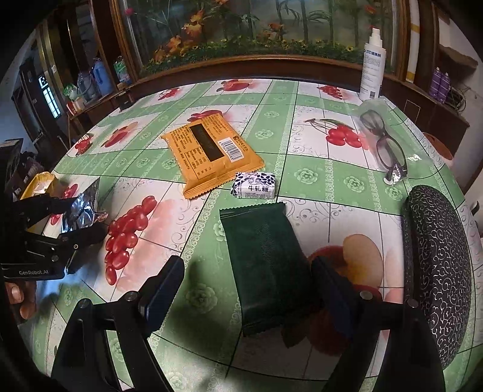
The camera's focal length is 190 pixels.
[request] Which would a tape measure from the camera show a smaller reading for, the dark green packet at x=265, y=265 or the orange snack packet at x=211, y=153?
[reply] The dark green packet.
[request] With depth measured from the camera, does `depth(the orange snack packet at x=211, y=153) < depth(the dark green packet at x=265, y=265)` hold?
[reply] No.
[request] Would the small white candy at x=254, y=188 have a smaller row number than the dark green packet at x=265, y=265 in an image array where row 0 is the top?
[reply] Yes.
